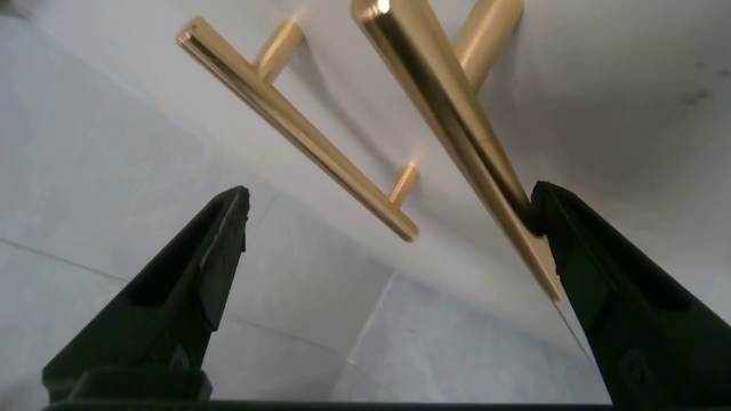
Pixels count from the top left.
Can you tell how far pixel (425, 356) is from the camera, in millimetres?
~765 mm
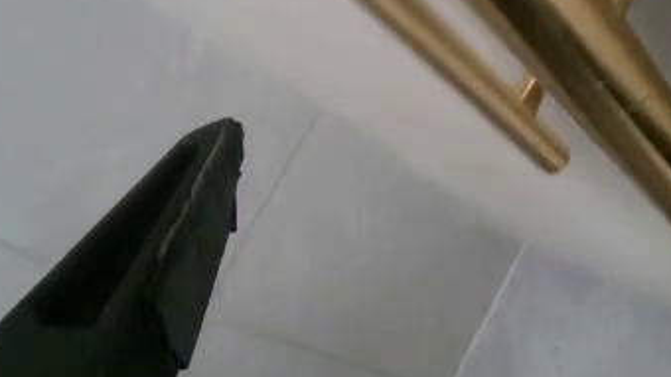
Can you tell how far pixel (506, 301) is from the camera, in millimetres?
~810 mm
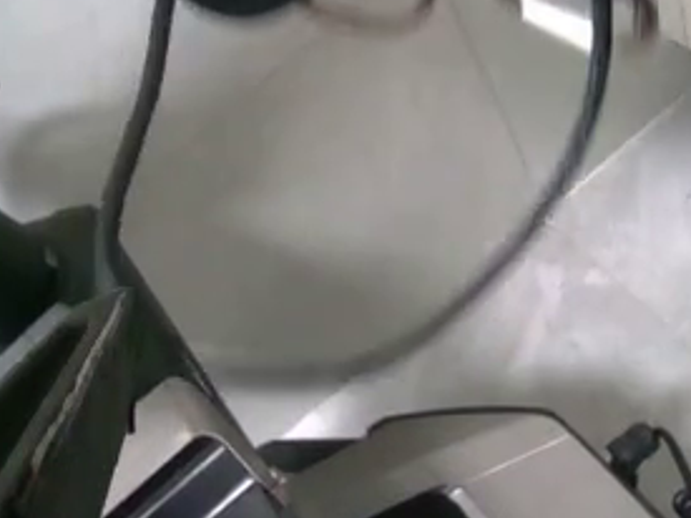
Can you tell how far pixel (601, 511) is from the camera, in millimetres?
~559 mm
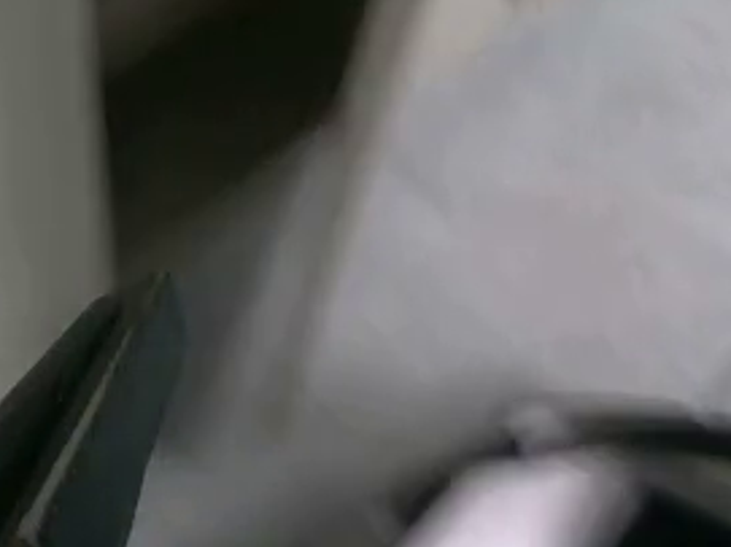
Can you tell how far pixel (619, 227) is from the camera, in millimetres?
~1035 mm
